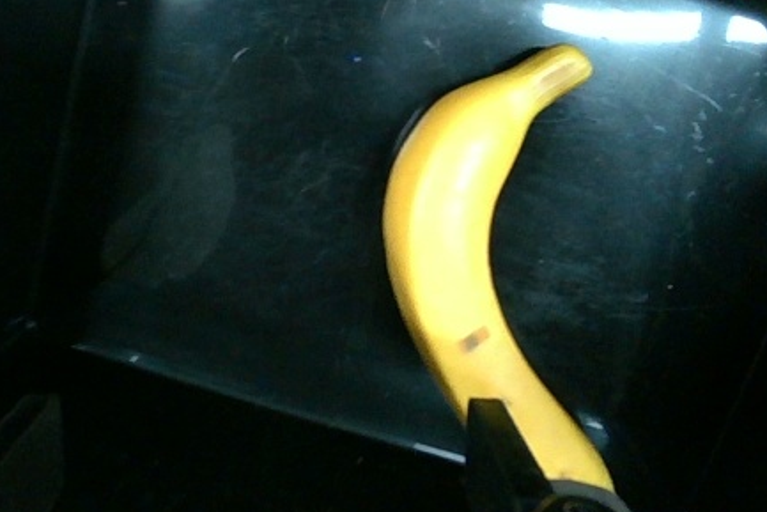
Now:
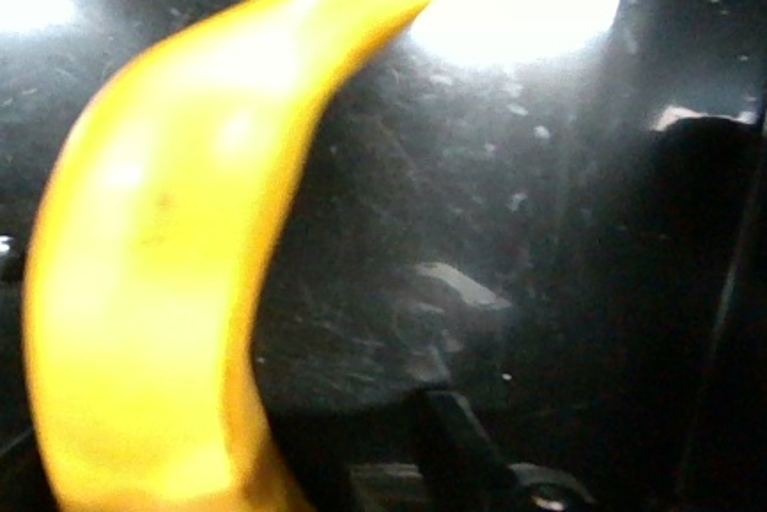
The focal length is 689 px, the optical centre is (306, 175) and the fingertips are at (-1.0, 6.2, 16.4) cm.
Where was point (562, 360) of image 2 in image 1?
[702, 281]
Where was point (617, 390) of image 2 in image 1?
[730, 301]
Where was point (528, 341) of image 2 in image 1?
[686, 268]
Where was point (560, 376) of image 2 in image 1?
[699, 289]
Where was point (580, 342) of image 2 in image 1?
[714, 272]
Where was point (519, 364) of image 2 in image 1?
[679, 280]
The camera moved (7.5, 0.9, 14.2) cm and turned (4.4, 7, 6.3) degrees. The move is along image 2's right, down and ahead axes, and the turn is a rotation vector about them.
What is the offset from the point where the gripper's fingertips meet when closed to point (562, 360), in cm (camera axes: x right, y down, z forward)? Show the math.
Same point in image 1: (702, 281)
Lens distortion: small
Without the rotation = (702, 281) rotated by (-4.4, -7, -6.3) degrees = (612, 290)
Disparity in y = 290 − 360 = -70 px
Pixels from centre = 290 − 175 = 115 px
Depth = (focal length × move down − pixels from centre × move ahead) / disparity = (689 × 0.9 − 115 × 14.2) / (-70) = (620.1 − 1633) / (-70) = -1012.9 / (-70) = 14.5 cm
Right of the camera = (x − centre x) × depth / focal length = (562 − 306) × 14.5 / 689 = 5.4 cm
Down from the camera = (y − centre y) × depth / focal length = (360 − 175) × 14.5 / 689 = 3.9 cm
From the fingertips = (right, down, depth) − fingertips = (5.4, 3.9, 14.5) − (-1.0, 6.2, 16.4) = (6.4, -2.3, -1.9) cm
If I closed now, would that point be between the fingertips? no
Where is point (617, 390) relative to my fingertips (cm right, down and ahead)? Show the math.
Same point in image 1: (730, 301)
Lens distortion: small
Without the rotation = (730, 301) rotated by (-4.4, -7, -6.3) degrees = (640, 306)
Disparity in y = 306 − 390 = -84 px
Pixels from centre = 306 − 175 = 131 px
Depth = (focal length × move down − pixels from centre × move ahead) / disparity = (689 × 0.9 − 131 × 14.2) / (-84) = (620.1 − 1860.2) / (-84) = -1240.1 / (-84) = 14.8 cm
Right of the camera = (x − centre x) × depth / focal length = (617 − 306) × 14.8 / 689 = 6.7 cm
Down from the camera = (y − centre y) × depth / focal length = (390 − 175) × 14.8 / 689 = 4.6 cm
From the fingertips = (right, down, depth) − fingertips = (6.7, 4.6, 14.8) − (-1.0, 6.2, 16.4) = (7.7, -1.6, -1.6) cm
If I closed now, would that point be between the fingertips? no
